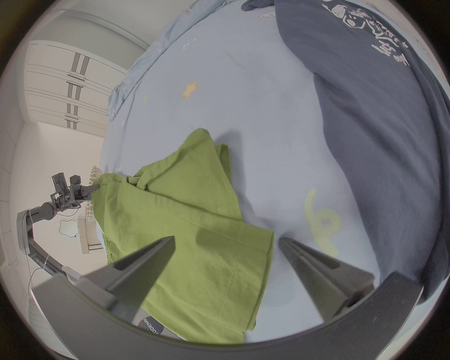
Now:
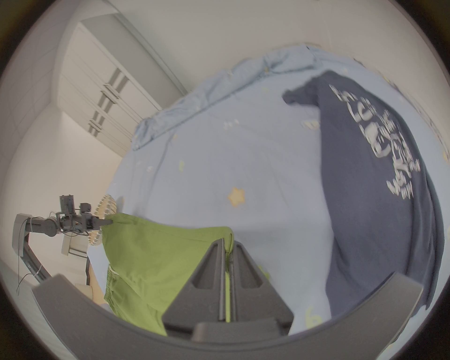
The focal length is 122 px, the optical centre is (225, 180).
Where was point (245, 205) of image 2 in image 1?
[199, 91]
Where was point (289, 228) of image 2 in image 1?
[251, 88]
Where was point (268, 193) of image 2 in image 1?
[223, 70]
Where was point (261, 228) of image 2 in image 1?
[217, 102]
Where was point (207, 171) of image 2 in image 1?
[165, 87]
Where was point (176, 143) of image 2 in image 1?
[141, 87]
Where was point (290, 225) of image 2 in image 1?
[252, 85]
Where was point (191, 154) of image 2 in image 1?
[153, 85]
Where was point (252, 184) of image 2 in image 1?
[206, 71]
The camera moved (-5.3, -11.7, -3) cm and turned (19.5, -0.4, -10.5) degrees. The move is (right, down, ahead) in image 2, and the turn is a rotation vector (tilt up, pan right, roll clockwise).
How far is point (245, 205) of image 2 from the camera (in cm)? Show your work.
Match in image 1: (199, 91)
Lens distortion: too large to triangulate
Depth ≈ 20.9 cm
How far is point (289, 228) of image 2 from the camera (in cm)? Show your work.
Match in image 1: (251, 88)
Lens distortion: too large to triangulate
Depth ≈ 15.9 cm
